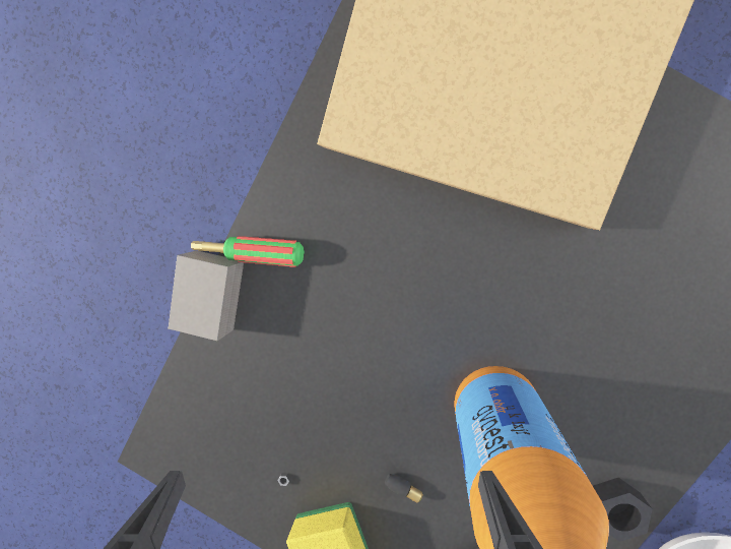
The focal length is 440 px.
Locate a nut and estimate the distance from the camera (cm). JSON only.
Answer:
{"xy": [283, 482], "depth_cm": 41.0}

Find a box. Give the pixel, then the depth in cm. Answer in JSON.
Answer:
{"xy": [504, 95], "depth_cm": 31.0}

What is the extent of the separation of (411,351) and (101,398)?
30.1 cm

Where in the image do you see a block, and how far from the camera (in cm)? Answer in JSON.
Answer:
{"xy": [205, 295], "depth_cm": 35.6}

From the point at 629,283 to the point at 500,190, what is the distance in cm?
13.0

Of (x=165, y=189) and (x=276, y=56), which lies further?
(x=165, y=189)

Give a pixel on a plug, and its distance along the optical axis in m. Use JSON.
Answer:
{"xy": [403, 487], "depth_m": 0.385}

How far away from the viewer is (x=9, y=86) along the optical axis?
0.382 meters

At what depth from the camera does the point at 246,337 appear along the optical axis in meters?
0.393

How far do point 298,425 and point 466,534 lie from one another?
0.590 feet

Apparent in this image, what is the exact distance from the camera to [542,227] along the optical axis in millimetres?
346

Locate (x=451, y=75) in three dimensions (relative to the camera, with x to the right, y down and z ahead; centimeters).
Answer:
(6.1, -14.0, 31.3)

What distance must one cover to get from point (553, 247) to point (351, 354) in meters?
0.187

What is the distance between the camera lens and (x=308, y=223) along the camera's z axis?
1.209 ft

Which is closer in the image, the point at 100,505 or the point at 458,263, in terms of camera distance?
the point at 458,263

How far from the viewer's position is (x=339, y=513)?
0.394m

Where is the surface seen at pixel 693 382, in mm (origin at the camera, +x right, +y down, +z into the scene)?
(261, 86, 351)

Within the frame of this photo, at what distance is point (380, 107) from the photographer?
32.2 centimetres

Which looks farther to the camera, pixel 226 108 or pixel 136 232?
pixel 136 232

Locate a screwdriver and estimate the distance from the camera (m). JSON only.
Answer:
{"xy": [256, 250], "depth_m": 0.357}

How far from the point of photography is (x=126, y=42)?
0.363 m

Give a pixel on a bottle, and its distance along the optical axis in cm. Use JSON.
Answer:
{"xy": [525, 462], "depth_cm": 23.6}

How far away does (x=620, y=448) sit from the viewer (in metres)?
0.368
